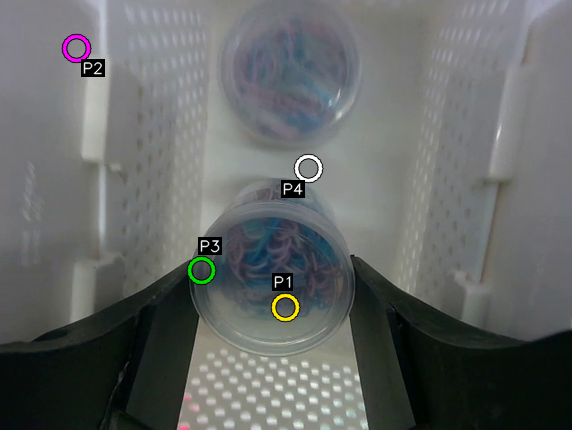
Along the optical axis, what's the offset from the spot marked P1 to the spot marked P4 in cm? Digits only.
6.6

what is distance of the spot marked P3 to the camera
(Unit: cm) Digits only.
12.0

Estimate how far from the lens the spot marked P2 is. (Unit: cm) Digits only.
11.0

